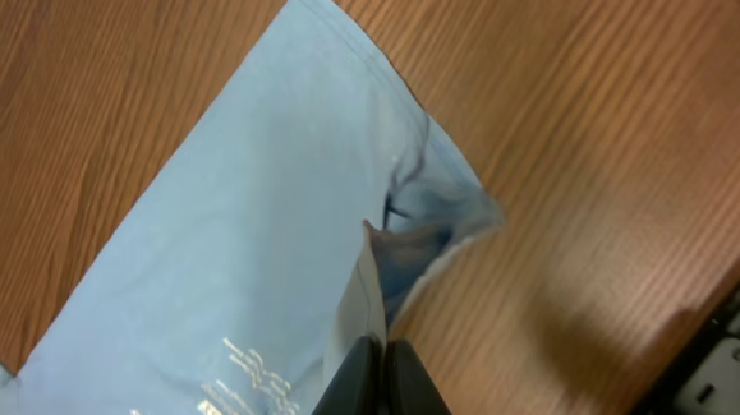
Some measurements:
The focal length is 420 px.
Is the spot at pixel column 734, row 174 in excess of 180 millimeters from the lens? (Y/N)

Y

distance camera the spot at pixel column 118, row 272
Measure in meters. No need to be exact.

It's roughly 0.37 meters from the lens.

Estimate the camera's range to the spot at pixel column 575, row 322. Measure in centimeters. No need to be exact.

Estimated at 32 centimeters.

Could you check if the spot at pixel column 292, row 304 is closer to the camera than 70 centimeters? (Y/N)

Y

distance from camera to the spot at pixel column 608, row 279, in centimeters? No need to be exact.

It's about 31 centimeters away.

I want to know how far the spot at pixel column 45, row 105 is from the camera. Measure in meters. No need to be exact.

Approximately 0.35 meters.

